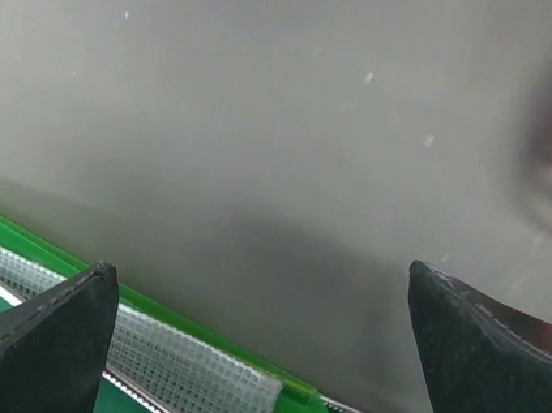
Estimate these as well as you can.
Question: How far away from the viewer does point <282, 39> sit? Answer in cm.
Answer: Approx. 16.6 centimeters

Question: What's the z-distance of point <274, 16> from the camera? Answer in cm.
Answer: Approx. 16.6 centimeters

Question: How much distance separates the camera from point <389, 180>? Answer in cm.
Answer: Approx. 16.4 centimeters

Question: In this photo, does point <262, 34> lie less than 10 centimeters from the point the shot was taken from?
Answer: Nope

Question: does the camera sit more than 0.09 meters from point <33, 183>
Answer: Yep

